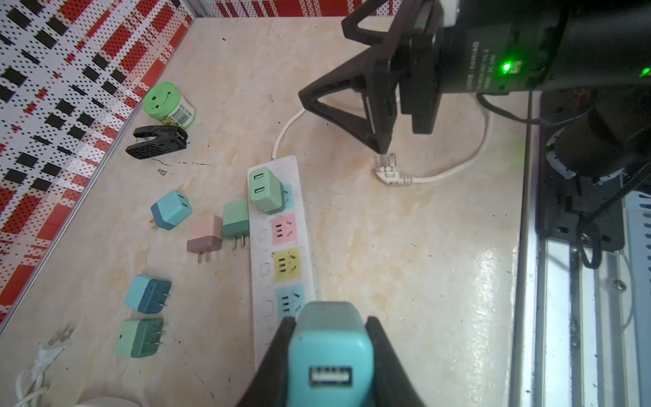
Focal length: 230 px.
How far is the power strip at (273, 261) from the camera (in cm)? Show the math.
Physical size ≈ 7.9 cm
Endpoints: (251, 263), (311, 260)
Size in pixels = √((311 − 251)² + (263 − 260)²) = 60 px
Depth = focal length × physical size ÷ size in pixels = 230 × 7.9 ÷ 60 = 30.3 cm
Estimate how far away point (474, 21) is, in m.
0.134
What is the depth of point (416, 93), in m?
0.144
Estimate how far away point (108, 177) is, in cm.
44.3
